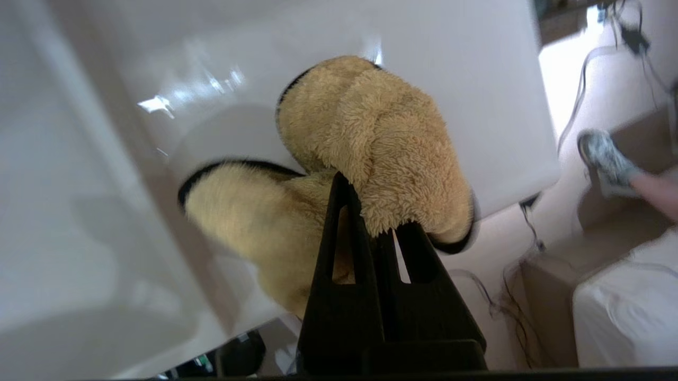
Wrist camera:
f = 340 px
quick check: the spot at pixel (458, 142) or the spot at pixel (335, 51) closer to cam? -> The spot at pixel (335, 51).
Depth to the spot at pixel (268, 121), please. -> 293 mm.
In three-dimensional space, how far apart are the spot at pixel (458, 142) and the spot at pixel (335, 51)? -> 149 mm.
